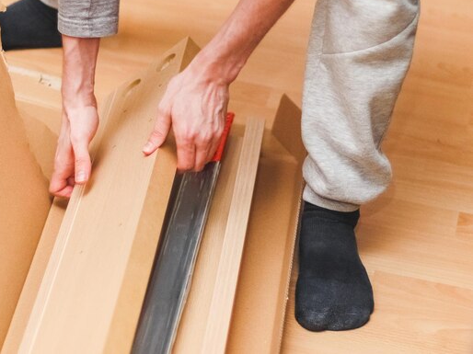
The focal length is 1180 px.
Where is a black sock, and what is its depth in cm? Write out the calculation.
Pixel: (330, 272)
Edge pixels: (324, 208), (336, 330)
Size in the image = √((336 − 324)² + (330 − 208)²) = 123 px
Actual size ≈ 19.0 cm
Distance = focal length × actual size / size in the image = 1180 × 19.0 / 123 = 182.3 cm
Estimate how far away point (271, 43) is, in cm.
224.2
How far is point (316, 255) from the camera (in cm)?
184.2
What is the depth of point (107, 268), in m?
1.581
